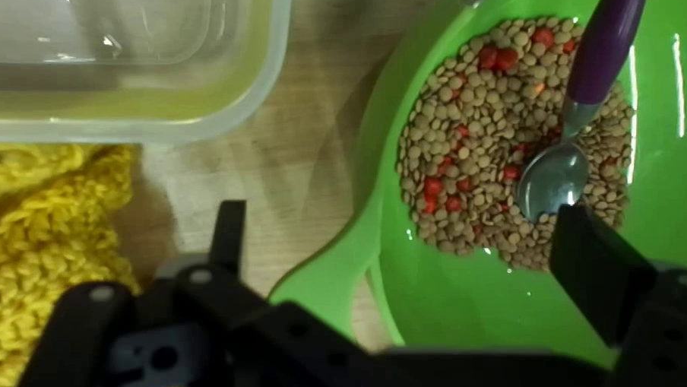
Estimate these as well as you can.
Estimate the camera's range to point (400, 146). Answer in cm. 22.6 cm
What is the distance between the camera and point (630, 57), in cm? 24.4 cm
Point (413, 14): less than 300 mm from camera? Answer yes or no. Yes
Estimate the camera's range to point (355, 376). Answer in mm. 83 mm
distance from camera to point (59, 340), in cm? 9.2 cm
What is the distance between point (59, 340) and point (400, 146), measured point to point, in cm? 15.8 cm
